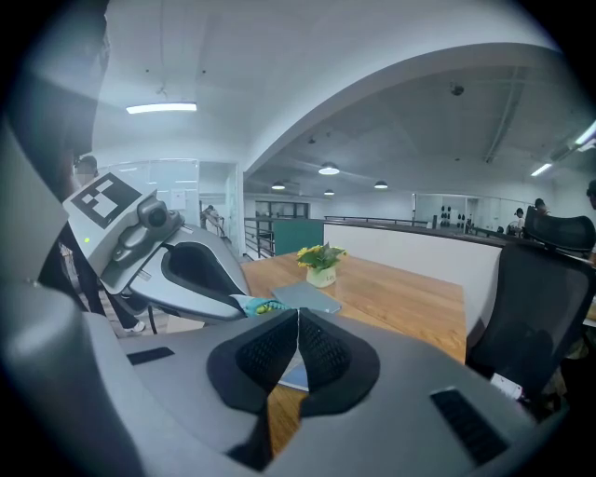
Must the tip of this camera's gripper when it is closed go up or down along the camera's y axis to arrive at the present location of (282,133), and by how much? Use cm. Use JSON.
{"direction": "up", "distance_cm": 147.2}

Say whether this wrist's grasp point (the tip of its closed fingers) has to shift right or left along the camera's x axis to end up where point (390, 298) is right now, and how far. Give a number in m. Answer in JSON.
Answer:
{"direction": "right", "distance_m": 0.335}

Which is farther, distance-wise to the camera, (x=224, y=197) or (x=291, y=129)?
(x=224, y=197)

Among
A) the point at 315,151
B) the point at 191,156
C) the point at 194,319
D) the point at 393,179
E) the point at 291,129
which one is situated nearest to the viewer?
the point at 194,319

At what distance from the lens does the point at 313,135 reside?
115.69 inches

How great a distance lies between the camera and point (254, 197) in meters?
4.840

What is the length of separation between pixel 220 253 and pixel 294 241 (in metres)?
1.292

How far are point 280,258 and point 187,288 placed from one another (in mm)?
835

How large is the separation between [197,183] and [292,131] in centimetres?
236.8

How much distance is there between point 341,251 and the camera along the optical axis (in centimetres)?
50.5

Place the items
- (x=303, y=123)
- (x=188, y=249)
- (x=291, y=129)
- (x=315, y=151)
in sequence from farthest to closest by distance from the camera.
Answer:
1. (x=315, y=151)
2. (x=291, y=129)
3. (x=303, y=123)
4. (x=188, y=249)

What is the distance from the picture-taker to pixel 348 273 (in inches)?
26.38

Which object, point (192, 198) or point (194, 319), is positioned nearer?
point (194, 319)

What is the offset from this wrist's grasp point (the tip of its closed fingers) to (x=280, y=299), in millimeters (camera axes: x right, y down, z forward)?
(-58, 154, 353)

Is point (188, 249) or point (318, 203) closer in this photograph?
point (188, 249)

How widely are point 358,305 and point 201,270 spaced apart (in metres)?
0.456

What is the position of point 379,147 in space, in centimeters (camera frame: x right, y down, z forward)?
(222.4, -256.2, 321.8)

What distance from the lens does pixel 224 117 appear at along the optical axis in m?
2.338

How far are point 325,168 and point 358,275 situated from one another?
2.952m

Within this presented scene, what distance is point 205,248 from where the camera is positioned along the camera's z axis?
0.126 metres

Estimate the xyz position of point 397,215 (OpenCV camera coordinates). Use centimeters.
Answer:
(369.6, -89.7, 469.4)

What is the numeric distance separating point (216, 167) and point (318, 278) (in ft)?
11.710

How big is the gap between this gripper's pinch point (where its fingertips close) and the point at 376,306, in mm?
427

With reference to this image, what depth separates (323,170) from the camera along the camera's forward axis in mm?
3044

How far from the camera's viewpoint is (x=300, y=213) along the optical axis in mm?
5471

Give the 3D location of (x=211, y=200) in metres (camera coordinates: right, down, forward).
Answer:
(-2.475, -1.084, 3.514)

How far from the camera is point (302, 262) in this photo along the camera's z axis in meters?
0.547
